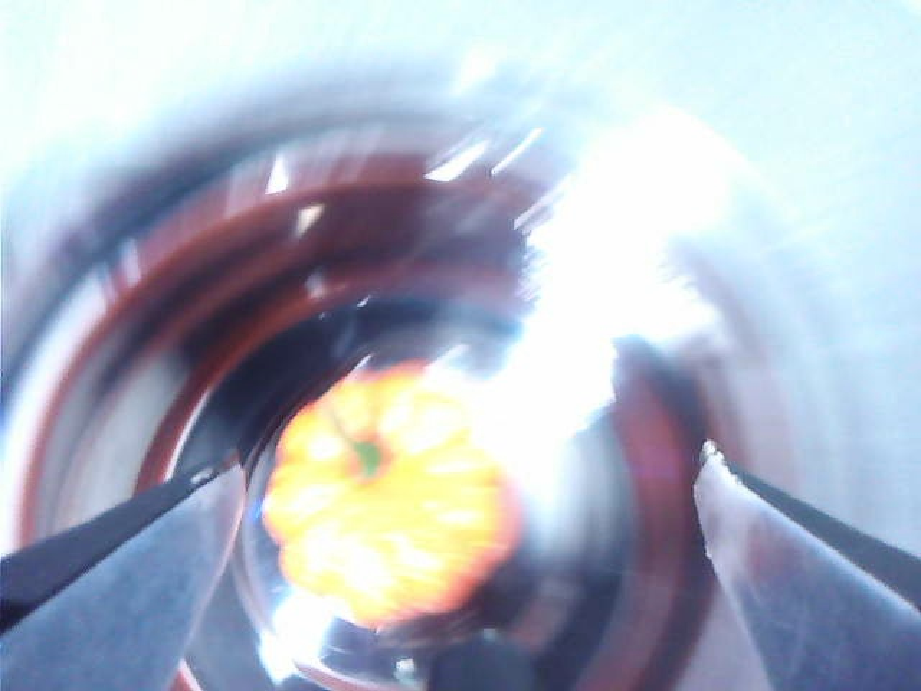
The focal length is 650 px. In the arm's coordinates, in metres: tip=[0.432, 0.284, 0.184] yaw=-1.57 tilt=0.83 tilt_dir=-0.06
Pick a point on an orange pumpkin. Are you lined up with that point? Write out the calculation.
Orange pumpkin: at (386, 498)
Spot straight below the gripper: (454, 525)
Error right in the image ≈ -0.020 m
Error up in the image ≈ 0.007 m
Image right, in the arm's axes = (cos(yaw), sin(yaw)) = (cos(-1.57), sin(-1.57)) = (0.001, -1.000)
Image up, in the arm's axes = (-sin(yaw), cos(yaw)) = (1.000, 0.001)
Move = error right × image right + error up × image up = -0.020 × (0.001, -1.000) + 0.007 × (1.000, 0.001) = (0.007, 0.020) m
New position = tip + move = (0.432, 0.284) + (0.007, 0.020) = (0.439, 0.304) m
Length of the move = √(0.007² + 0.020²) = 0.021 m
Lined up (within 0.02 m)? 0.021 ≥ 0.02, so no
